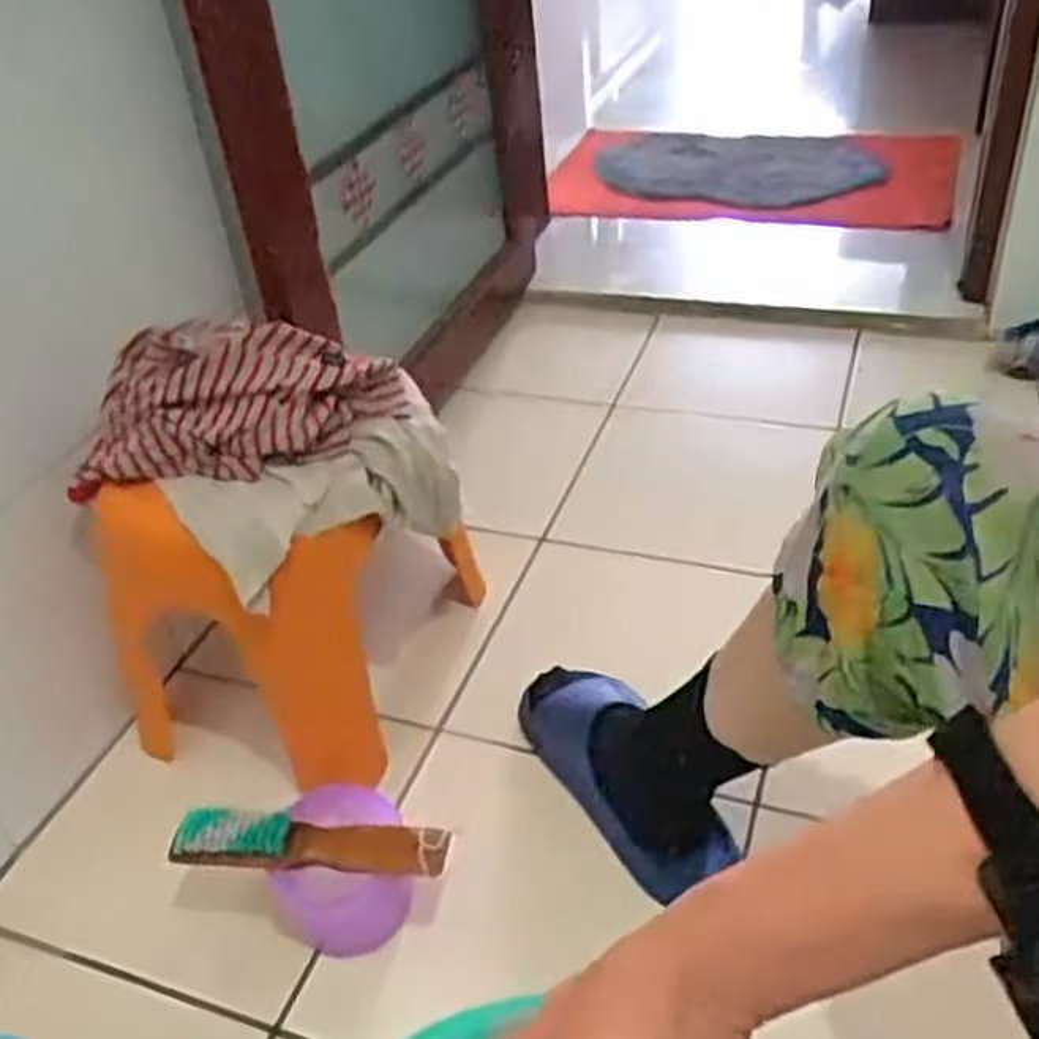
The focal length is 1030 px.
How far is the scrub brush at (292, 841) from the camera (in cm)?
78.1
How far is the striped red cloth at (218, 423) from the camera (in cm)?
83.9
